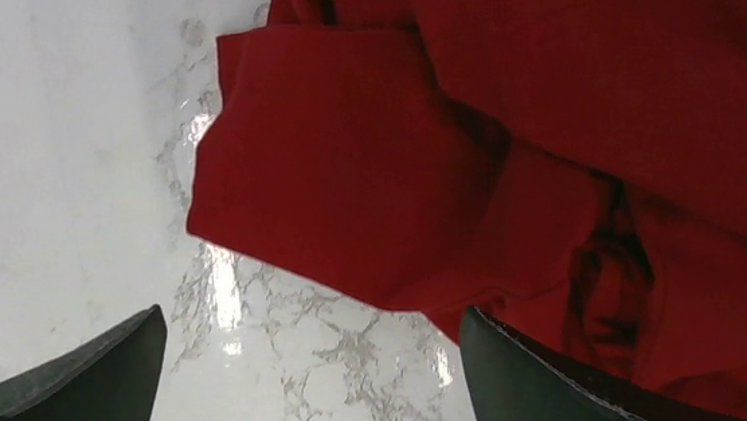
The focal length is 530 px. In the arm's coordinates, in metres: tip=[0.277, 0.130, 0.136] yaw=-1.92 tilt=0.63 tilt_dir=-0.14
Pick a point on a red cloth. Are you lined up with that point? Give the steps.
Red cloth: at (491, 117)
Spot straight below the gripper: (340, 248)
Error right in the picture ≈ 0.059 m
Error up in the picture ≈ 0.055 m
Picture right, in the arm's axes = (cos(yaw), sin(yaw)) = (cos(-1.92), sin(-1.92)) = (-0.342, -0.940)
Picture up, in the arm's axes = (-sin(yaw), cos(yaw)) = (0.940, -0.342)
Move = error right * picture right + error up * picture up = 0.059 * (-0.342, -0.940) + 0.055 * (0.940, -0.342) = (0.032, -0.074) m
New position = tip + move = (0.277, 0.130) + (0.032, -0.074) = (0.309, 0.056) m
Distance to move = sqrt(0.032^2 + (-0.074)^2) = 0.081 m
Lined up (within 0.02 m)? 0.081 >= 0.02, so no
